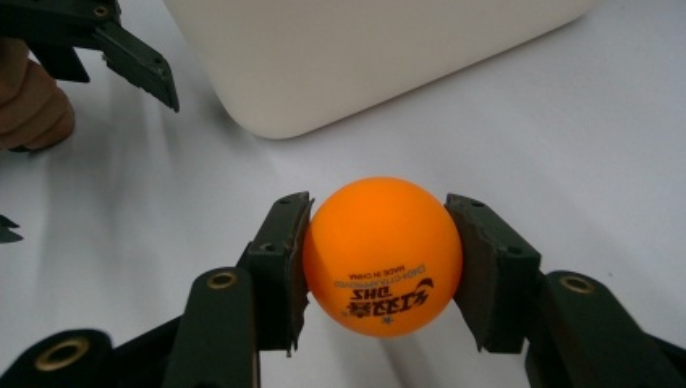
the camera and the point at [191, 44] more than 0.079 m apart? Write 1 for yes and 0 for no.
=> 1
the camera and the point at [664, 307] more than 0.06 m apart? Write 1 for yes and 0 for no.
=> 1
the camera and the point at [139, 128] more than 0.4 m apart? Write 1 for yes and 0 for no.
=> 0
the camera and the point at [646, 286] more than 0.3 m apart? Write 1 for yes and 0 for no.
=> 0
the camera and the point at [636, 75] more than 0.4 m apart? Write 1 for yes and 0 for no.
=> 0
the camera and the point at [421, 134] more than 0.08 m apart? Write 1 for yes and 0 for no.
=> 1
